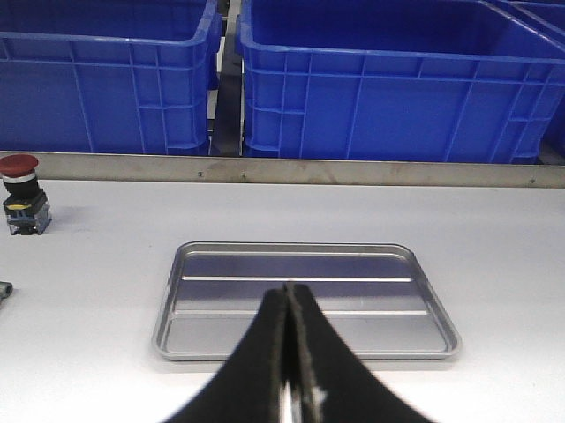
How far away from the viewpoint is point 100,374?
307mm

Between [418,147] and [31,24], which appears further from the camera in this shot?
[31,24]

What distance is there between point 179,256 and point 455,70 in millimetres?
383

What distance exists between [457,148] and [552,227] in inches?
5.86

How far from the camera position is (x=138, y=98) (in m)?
0.520

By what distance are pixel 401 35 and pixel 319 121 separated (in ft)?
1.198

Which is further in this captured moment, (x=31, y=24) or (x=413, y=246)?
(x=31, y=24)

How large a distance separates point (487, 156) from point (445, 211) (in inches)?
4.72

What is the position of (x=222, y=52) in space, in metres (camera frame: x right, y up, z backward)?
(-0.122, 0.315, -0.923)

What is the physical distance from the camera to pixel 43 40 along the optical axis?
1.559 ft

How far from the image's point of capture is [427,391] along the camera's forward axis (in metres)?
0.308

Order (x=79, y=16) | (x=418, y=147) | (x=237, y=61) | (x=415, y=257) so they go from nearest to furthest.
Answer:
1. (x=415, y=257)
2. (x=418, y=147)
3. (x=79, y=16)
4. (x=237, y=61)

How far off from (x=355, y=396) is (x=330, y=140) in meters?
0.520

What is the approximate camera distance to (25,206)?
0.431m

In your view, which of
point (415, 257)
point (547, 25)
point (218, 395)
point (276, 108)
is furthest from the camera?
point (547, 25)

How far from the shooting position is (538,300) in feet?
1.326

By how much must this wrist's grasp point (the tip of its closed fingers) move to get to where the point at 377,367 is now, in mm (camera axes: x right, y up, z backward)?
(69, -92, -207)

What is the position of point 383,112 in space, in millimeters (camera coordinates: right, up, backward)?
(131, 113, -550)

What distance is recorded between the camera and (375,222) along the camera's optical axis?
0.512 m

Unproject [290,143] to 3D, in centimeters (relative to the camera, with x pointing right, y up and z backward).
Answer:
(1.5, 7.7, -57.2)

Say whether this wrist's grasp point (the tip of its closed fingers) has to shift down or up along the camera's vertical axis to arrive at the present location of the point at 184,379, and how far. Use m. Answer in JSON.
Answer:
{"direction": "down", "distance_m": 0.093}

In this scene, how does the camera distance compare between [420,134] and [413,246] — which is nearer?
[413,246]

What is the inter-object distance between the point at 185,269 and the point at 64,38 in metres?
0.288

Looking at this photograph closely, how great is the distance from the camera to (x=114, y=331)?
341mm

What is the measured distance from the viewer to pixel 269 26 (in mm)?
769

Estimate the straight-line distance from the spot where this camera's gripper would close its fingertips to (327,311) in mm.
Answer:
263

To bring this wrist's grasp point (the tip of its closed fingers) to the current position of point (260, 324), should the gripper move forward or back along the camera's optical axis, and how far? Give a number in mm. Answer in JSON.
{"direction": "back", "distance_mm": 25}
